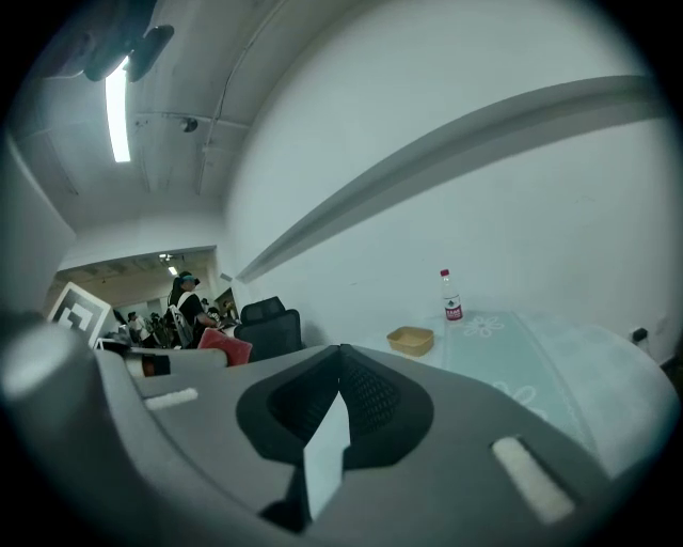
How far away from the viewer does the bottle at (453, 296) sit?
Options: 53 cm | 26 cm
53 cm
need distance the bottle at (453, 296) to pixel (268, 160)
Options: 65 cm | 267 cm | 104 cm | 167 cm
167 cm
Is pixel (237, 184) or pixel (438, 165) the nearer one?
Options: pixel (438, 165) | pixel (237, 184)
pixel (438, 165)
